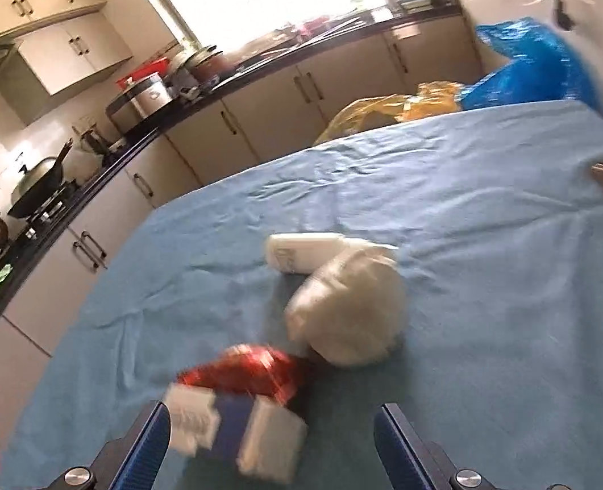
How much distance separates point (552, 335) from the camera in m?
0.149

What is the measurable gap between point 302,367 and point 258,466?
6.4 cm

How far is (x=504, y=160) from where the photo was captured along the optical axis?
11.20 inches

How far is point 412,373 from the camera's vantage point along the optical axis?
172 mm

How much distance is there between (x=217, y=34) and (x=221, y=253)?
1.984 metres

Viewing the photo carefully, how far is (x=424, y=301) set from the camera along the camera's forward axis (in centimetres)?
20.6

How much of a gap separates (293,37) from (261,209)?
160.1 centimetres

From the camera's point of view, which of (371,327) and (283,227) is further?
(283,227)

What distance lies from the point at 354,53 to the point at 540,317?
135.1cm

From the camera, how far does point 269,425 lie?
0.146m

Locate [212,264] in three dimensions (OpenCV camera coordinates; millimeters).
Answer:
(-92, 18, 352)

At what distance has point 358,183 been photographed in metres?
0.352

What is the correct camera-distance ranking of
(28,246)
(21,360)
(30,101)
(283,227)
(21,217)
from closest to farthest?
(283,227) < (21,360) < (28,246) < (21,217) < (30,101)

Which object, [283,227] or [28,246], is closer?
[283,227]

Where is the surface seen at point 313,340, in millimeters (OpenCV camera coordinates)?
(6, 49, 176)

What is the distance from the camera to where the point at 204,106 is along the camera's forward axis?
4.910ft

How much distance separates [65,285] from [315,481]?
1.133m

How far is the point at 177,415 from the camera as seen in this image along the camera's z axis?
0.166 meters

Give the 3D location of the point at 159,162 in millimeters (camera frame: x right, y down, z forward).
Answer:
(-653, -411, 1525)

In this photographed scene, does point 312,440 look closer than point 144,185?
Yes

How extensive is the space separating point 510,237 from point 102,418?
35.8cm

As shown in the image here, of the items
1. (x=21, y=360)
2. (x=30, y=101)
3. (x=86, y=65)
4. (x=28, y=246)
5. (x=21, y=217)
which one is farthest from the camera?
(x=86, y=65)

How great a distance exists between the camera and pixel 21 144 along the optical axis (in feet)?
4.401
